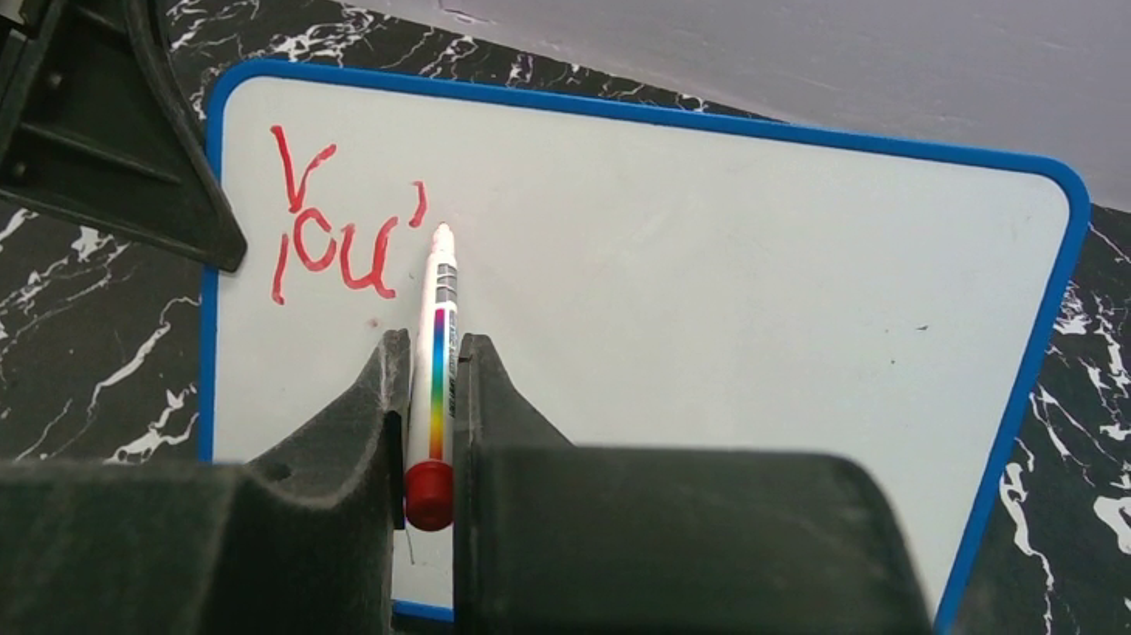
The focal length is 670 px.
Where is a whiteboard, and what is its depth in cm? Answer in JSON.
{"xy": [759, 285], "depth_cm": 24.0}
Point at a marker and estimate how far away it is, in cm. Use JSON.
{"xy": [431, 483], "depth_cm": 4.0}
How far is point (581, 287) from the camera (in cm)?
24.3
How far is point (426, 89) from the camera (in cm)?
22.6
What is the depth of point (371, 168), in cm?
23.3
